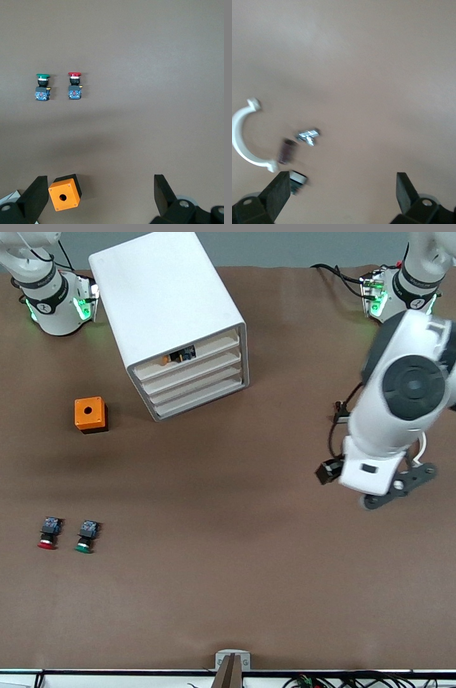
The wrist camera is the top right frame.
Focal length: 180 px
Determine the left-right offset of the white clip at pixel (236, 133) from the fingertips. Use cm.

30.7cm left

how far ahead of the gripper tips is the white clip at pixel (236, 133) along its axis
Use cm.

About 31.4cm

